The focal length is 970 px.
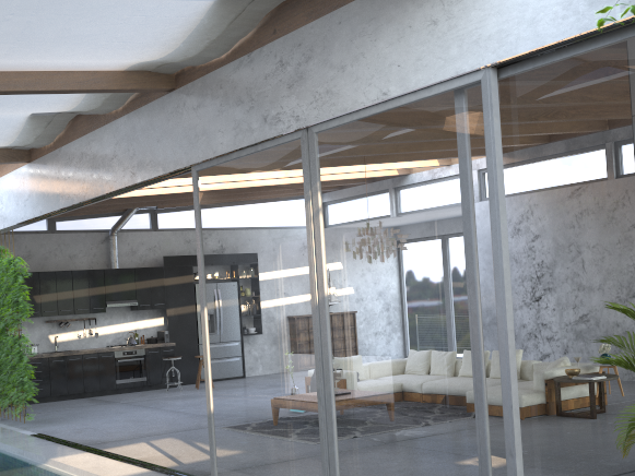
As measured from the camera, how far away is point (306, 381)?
22.5ft

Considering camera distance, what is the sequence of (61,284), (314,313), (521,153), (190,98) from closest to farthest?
(521,153) < (314,313) < (190,98) < (61,284)

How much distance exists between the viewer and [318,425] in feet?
22.1

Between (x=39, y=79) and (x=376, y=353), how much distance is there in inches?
147

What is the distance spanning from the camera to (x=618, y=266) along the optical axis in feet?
15.3

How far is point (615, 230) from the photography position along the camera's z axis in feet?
15.3

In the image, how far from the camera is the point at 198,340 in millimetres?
18815

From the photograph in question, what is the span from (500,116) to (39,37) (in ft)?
10.8

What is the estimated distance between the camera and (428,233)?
5.70 m

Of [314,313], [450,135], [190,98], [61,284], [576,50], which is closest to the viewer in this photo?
[576,50]

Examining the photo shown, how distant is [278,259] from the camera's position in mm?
7156

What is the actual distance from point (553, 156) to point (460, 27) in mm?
957

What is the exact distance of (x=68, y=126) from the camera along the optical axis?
10897 millimetres

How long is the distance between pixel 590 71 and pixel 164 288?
47.4ft

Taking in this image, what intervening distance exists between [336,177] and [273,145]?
0.84m

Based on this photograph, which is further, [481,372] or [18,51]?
[18,51]

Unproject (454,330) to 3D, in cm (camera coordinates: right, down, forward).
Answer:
(78, 53, 553)

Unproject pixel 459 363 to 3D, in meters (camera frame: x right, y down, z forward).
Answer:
(0.81, 0.71, 5.50)

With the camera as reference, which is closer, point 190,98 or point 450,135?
point 450,135

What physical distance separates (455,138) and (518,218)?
624 mm

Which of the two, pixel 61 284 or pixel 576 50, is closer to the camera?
pixel 576 50

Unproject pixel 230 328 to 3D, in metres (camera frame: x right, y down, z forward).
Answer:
(-0.71, 0.73, 7.81)

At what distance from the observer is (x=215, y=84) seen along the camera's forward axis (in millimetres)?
7879
